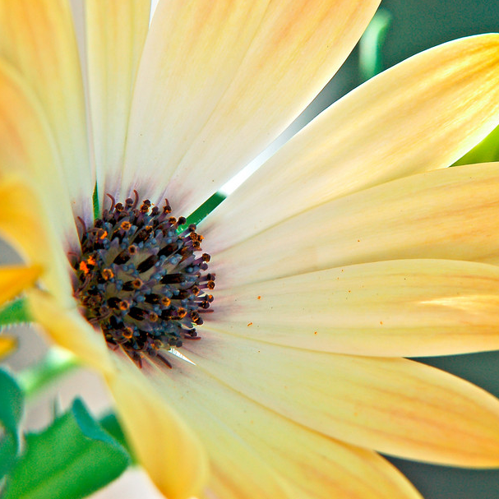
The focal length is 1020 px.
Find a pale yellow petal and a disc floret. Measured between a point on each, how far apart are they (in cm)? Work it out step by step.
Pale yellow petal: pixel (422, 224), depth: about 7.6 cm
Disc floret: pixel (142, 279), depth: about 8.6 cm
Offset across the image: about 2.2 cm
Depth offset = 8.6 - 7.6 = 1.0 cm
Straight-line distance = sqrt(offset across the image^2 + depth offset^2) = sqrt(2.2^2 + 1.0^2) = 2.4 cm
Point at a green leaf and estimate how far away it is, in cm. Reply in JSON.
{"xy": [373, 44], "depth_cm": 9.0}
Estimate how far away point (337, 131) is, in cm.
7.9
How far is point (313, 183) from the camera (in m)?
0.081
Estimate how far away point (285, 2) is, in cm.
7.5
